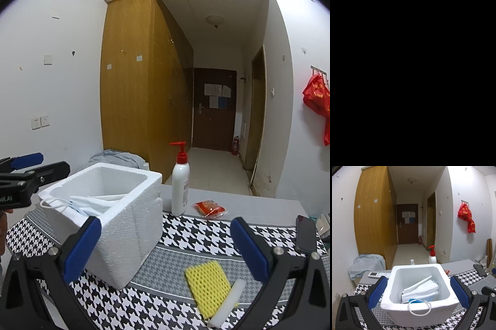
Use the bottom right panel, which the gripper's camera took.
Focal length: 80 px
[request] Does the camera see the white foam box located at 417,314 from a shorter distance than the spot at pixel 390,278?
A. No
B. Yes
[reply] B
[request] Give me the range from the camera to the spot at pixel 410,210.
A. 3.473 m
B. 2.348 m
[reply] A
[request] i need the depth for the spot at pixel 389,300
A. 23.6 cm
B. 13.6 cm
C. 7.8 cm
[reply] B
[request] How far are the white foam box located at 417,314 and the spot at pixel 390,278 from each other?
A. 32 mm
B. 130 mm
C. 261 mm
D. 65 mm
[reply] B
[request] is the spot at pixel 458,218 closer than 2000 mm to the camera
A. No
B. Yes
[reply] B
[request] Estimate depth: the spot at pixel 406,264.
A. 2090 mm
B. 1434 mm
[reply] A
